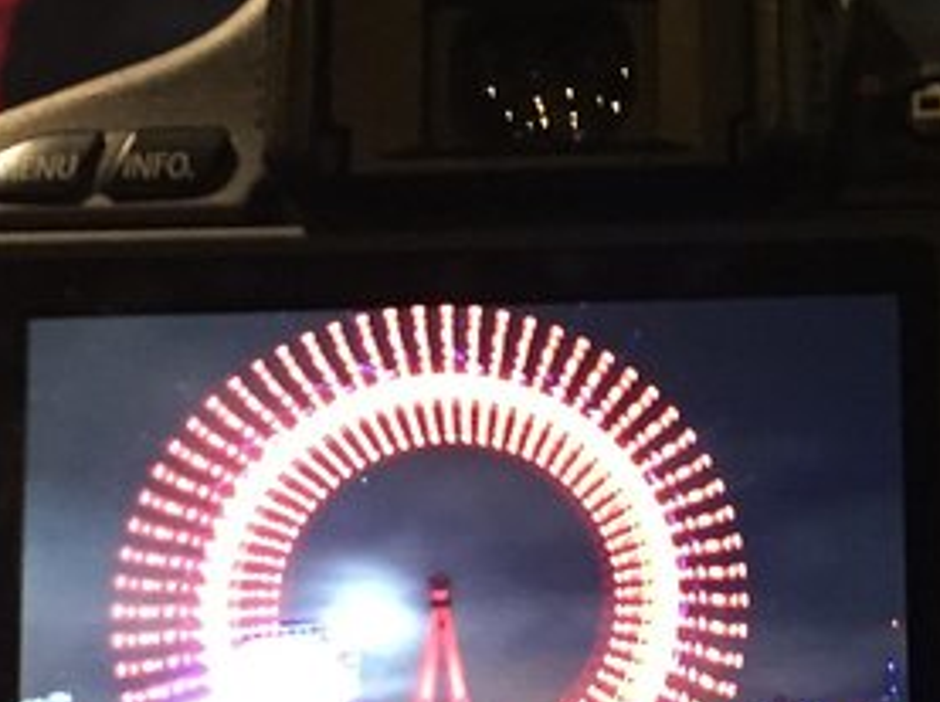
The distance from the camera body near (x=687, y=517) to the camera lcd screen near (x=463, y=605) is 1.7 cm.
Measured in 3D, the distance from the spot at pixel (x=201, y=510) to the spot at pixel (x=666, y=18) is 4.8 cm.
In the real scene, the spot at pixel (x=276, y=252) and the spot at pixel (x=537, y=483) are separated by 2.5 cm, point to point.
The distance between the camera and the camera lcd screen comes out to 29.5 cm.
